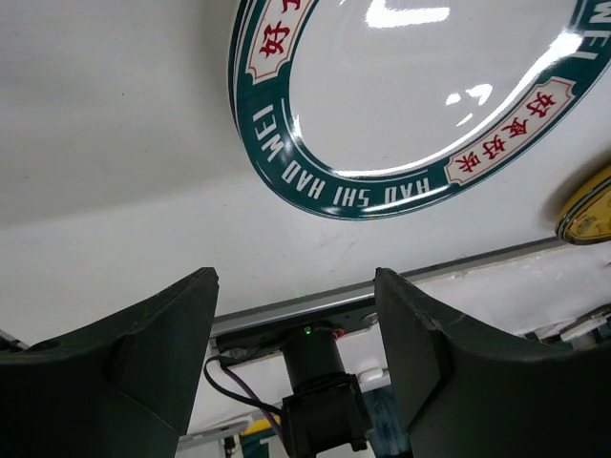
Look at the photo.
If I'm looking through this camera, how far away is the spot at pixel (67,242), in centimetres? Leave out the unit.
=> 21.7
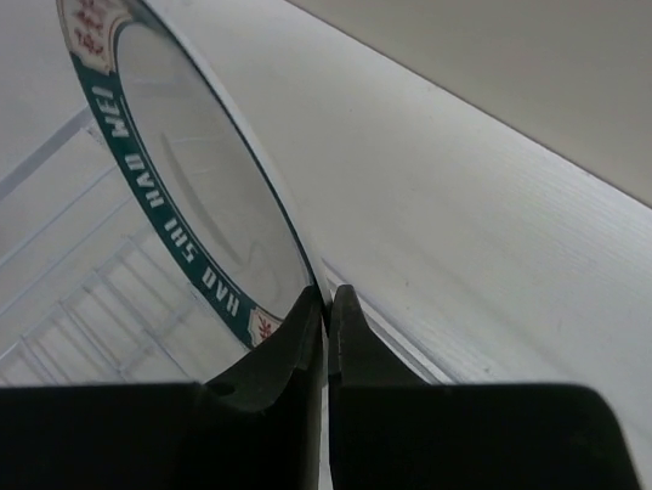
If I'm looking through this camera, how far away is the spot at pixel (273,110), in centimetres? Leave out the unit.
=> 36.8
